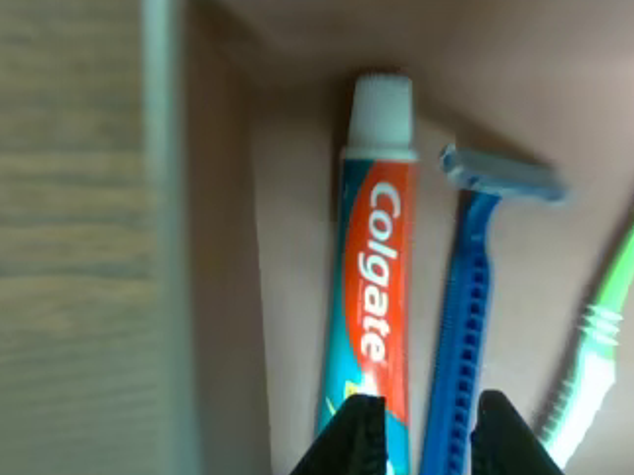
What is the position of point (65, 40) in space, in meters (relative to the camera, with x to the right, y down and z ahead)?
(-0.073, -0.058, 0.197)

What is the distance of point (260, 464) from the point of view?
0.180 metres

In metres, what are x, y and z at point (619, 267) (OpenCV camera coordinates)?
(0.093, 0.010, 0.185)

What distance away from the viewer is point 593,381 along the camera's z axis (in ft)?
0.611

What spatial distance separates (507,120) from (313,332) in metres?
0.087

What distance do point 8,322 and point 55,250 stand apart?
2.4 cm

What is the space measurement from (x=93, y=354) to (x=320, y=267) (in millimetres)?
69

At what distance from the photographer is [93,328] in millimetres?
196

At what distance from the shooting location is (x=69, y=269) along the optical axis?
0.645 ft

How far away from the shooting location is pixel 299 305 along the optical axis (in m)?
0.192

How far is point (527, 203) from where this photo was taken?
188 mm

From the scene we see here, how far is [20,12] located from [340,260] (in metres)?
0.120

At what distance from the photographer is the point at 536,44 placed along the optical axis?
170mm

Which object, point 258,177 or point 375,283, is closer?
point 375,283

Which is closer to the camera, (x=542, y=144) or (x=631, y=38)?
(x=631, y=38)

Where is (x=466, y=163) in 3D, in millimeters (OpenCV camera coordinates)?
(44, -22, 183)

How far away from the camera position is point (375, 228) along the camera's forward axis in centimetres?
16.9

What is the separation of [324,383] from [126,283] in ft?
0.212

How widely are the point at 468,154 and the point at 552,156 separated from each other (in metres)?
0.027

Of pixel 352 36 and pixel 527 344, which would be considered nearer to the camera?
pixel 352 36

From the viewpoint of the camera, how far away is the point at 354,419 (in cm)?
8.6
